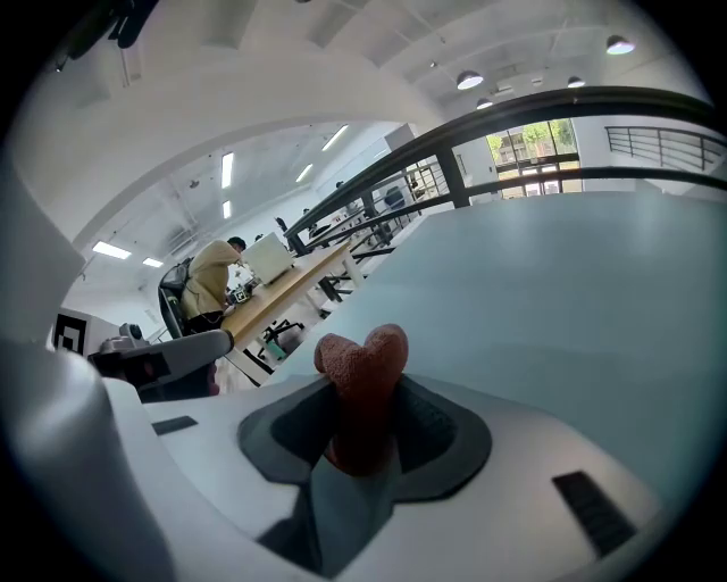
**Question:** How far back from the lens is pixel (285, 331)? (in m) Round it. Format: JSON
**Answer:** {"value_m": 2.14}

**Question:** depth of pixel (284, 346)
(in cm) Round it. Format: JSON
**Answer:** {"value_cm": 184}

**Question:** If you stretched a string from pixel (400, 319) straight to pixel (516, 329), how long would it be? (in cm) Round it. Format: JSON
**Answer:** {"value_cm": 13}

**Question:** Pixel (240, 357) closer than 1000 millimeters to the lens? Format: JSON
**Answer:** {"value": true}

